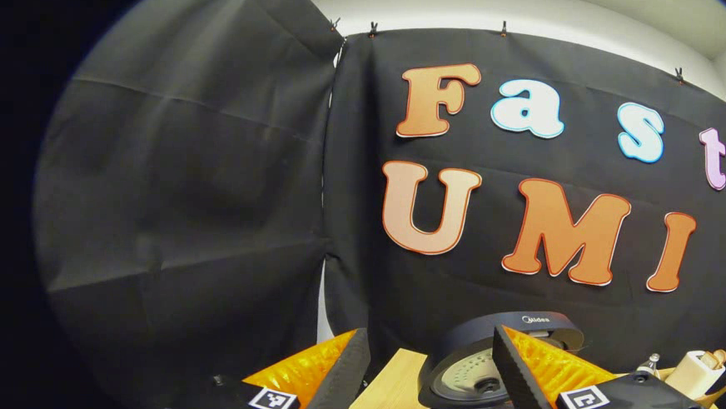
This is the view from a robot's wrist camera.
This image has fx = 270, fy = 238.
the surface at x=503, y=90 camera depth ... 71.5 centimetres
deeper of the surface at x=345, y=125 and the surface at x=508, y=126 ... the surface at x=345, y=125
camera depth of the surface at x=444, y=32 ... 83.5 centimetres
